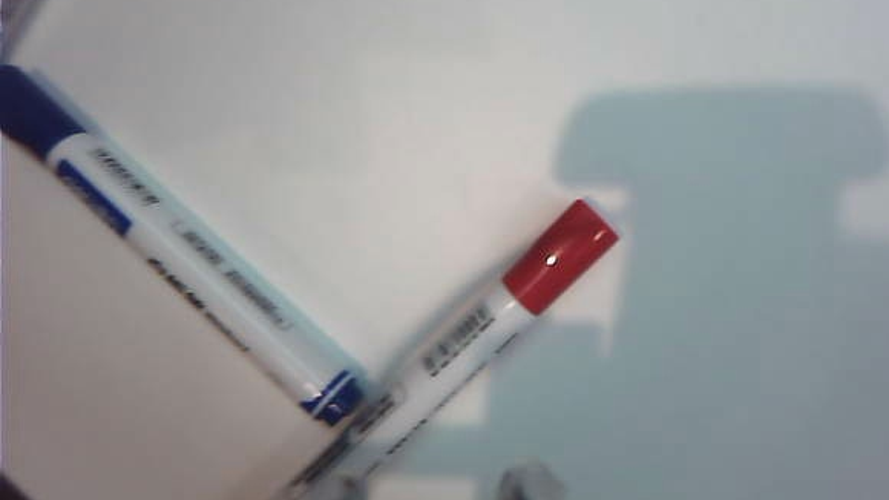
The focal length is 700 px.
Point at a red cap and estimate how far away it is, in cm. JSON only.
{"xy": [580, 236], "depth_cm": 18.5}
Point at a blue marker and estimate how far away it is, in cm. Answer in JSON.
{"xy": [239, 302], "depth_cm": 19.6}
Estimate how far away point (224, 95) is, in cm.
20.7
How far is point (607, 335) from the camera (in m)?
0.198
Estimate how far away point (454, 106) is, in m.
0.200
